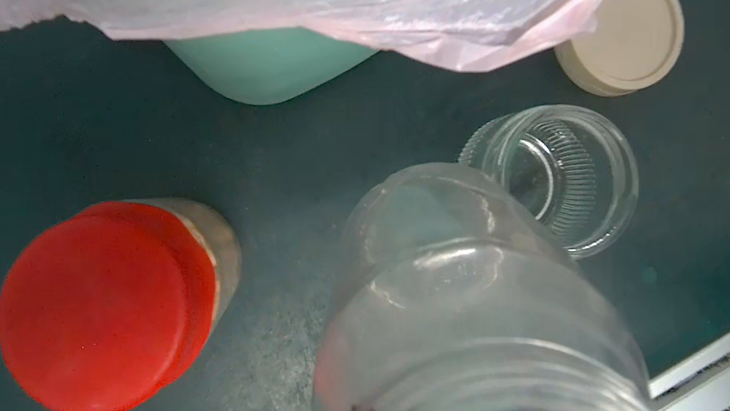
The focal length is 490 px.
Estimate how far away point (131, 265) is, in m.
0.169
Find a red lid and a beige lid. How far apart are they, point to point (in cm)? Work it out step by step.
Red lid: pixel (104, 316), depth ≈ 16.7 cm
Beige lid: pixel (616, 60), depth ≈ 31.1 cm
Offset across the image ≈ 27.9 cm
Depth offset = 31.1 - 16.7 = 14.4 cm
Total distance = sqrt(offset across the image^2 + depth offset^2) = sqrt(27.9^2 + 14.4^2) = 31.4 cm
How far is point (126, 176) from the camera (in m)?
0.296
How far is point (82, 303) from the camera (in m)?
0.166
